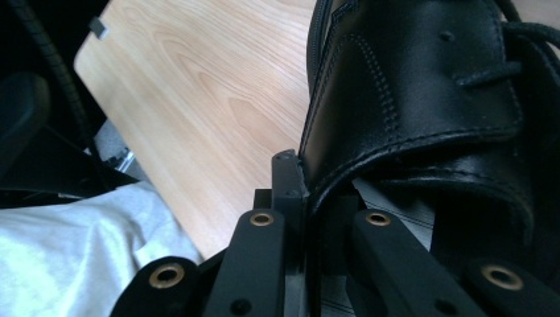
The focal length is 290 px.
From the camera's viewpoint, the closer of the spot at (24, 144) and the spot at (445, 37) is the spot at (445, 37).
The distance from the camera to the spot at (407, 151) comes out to 7.2 cm.
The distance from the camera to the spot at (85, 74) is 43.2 cm.
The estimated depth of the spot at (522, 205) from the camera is 7.5 cm.
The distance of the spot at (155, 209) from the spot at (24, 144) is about 16.3 cm.
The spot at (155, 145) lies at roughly 32.8 cm from the camera.
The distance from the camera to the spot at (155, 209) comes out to 32.7 cm.
